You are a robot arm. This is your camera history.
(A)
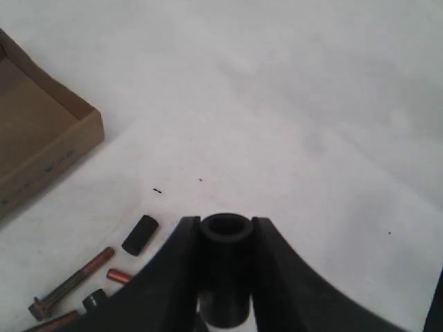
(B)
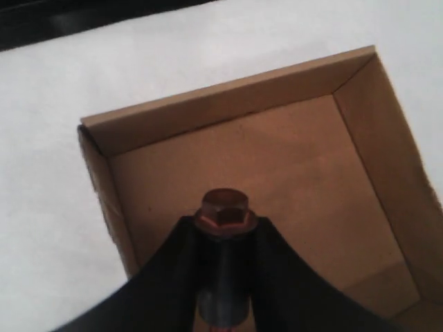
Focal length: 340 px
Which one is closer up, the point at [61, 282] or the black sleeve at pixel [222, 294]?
The black sleeve at pixel [222, 294] is nearer the lens.
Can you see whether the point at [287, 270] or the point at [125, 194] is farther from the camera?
The point at [125, 194] is further.
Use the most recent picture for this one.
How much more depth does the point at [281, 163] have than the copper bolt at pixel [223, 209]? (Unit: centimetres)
I'd say 11.8 centimetres.
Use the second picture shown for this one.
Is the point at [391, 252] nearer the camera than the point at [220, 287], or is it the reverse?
The point at [220, 287], by the look of it.
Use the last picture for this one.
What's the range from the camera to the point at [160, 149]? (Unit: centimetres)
The depth is 20.3 centimetres.
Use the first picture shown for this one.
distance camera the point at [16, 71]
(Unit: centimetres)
The camera is 36.1 centimetres from the point at [16, 71].
